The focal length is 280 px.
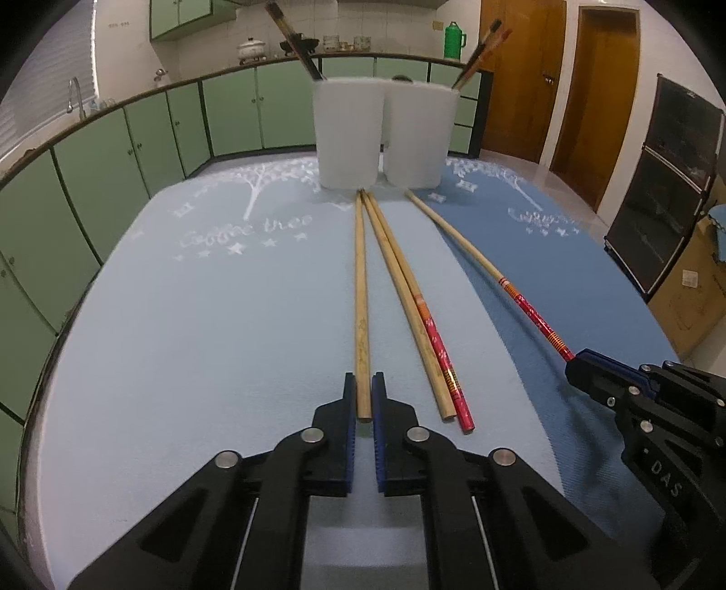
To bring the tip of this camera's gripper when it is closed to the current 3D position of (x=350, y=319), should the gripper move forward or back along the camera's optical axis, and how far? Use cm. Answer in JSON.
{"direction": "forward", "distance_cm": 3.8}

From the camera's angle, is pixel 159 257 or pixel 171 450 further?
pixel 159 257

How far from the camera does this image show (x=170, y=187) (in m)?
0.32

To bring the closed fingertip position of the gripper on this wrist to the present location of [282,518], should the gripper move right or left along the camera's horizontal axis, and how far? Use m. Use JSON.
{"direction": "left", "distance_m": 0.017}

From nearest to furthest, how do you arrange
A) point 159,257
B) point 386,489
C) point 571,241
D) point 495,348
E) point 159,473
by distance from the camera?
point 386,489
point 159,473
point 495,348
point 159,257
point 571,241

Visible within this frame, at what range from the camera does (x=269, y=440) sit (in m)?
0.12

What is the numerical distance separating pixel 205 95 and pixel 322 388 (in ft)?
7.85

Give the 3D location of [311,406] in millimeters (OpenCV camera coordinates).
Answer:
(-26, 49, 132)

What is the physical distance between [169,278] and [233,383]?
0.12 m

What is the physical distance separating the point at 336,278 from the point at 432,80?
6.567 feet

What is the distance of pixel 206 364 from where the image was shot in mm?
144

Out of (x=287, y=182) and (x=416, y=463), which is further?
(x=287, y=182)

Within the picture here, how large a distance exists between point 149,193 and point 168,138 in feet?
1.38

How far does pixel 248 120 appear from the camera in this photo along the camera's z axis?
1.62 metres

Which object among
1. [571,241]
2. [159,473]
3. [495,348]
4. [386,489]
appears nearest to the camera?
[386,489]

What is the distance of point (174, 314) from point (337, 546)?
6.99 inches

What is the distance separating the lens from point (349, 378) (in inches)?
4.70

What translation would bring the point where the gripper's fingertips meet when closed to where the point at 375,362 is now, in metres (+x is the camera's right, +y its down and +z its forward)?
(0.007, -0.005, 0.019)

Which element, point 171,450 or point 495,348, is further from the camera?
point 495,348

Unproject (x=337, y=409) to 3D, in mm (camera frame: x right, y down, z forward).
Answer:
(-9, 35, 93)

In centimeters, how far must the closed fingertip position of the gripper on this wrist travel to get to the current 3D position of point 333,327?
4.5

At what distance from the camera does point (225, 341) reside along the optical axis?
6.11 inches

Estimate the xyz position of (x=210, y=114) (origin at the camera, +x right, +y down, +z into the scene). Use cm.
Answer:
(-118.5, -150.9, 152.1)

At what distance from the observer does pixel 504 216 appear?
0.871 ft

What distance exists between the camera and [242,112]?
1559 millimetres

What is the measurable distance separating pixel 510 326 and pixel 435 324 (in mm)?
54

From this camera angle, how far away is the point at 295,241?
0.22m
